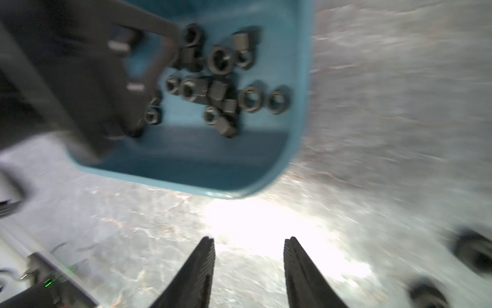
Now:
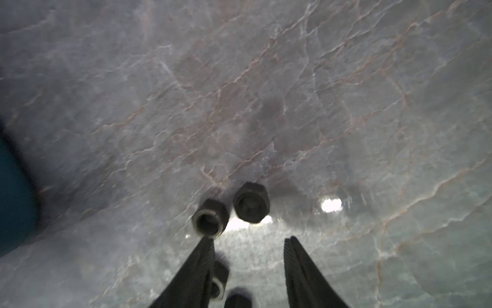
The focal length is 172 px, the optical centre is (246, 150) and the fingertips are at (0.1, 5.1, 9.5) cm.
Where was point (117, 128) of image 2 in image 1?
[412, 127]
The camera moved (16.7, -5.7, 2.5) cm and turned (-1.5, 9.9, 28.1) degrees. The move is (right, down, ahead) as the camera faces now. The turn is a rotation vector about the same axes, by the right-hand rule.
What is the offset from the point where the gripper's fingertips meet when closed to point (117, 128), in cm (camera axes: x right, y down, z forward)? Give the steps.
Match in image 1: (412, 127)
Lens distortion: small
Corrected for the turn = (412, 127) rotated by (1.5, -9.9, -28.1) degrees = (338, 65)
Parallax in x = 338 - 117 = 221 px
Pixels from centre = 338 - 246 = 92 px
Depth = (focal length · move right - pixels from centre · move ahead) / parallax = (172 · 16.7 - 92 · 2.5) / 221 = (2872.4 - 230) / 221 = 2642.4 / 221 = 12.0 cm
Right of the camera = (x - centre x) · depth / focal length = (117 - 246) · 12.0 / 172 = -9.0 cm
Down from the camera = (y - centre y) · depth / focal length = (128 - 150) · 12.0 / 172 = -1.5 cm
Offset = (right, down, depth) - fingertips = (-9.0, -1.5, 12.0) - (0.1, 5.1, 9.5) = (-9.1, -6.6, 2.5) cm
Is that point where the fingertips would close? no
